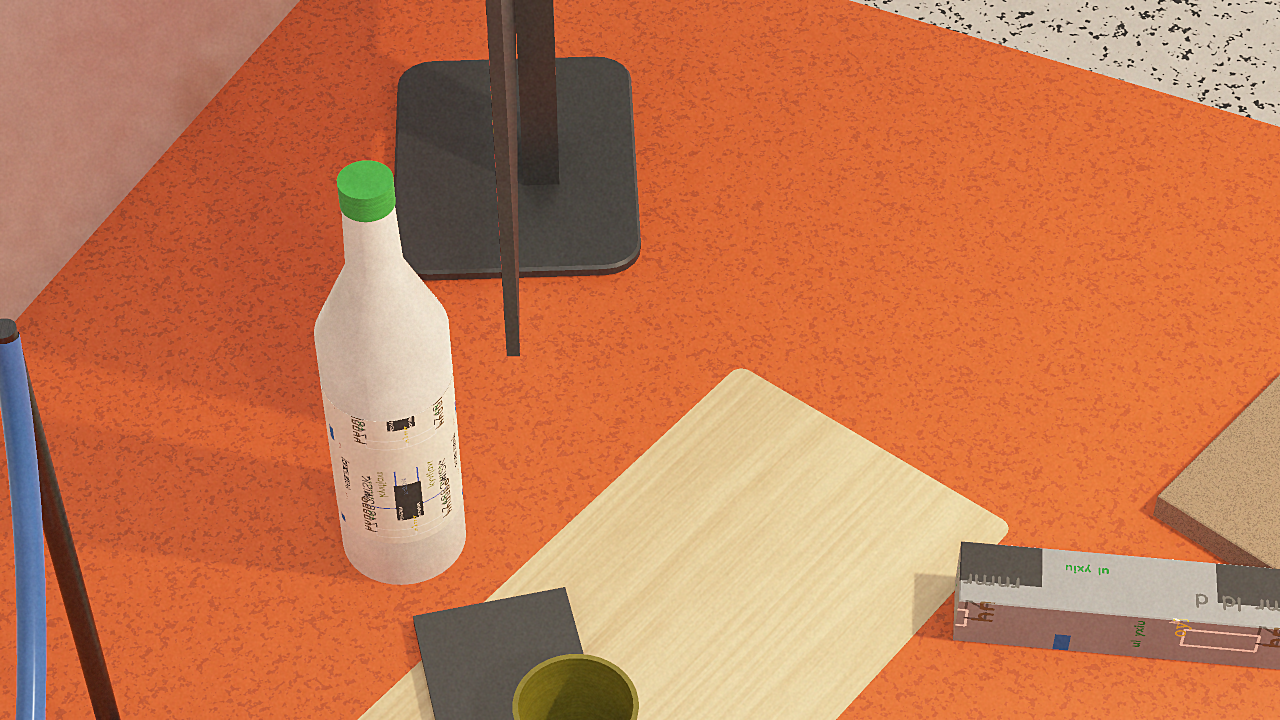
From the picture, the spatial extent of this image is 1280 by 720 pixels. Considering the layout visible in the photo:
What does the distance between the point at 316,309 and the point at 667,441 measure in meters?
0.262

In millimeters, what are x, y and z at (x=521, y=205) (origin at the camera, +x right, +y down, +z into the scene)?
(-82, -107, 1745)

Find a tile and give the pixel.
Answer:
(491,651)

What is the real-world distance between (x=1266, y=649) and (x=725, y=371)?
392mm

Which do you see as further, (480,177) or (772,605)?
(480,177)

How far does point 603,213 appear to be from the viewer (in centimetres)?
174.0

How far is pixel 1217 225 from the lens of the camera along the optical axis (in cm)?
174.5

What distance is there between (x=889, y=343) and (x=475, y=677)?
380 mm

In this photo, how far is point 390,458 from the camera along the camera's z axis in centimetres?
144.7

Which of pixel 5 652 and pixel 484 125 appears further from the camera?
pixel 484 125

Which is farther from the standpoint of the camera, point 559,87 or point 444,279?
point 559,87

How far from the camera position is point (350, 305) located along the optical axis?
4.540ft

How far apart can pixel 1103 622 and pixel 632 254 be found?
428 mm

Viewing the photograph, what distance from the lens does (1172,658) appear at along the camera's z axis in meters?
1.493

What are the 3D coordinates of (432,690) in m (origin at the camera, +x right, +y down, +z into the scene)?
(-0.121, 0.193, 1.471)

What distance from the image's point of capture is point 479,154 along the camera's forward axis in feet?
5.842

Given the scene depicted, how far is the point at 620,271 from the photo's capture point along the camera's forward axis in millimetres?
1712

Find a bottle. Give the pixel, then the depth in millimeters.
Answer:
(388,396), 1409 millimeters

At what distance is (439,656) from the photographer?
1.487m
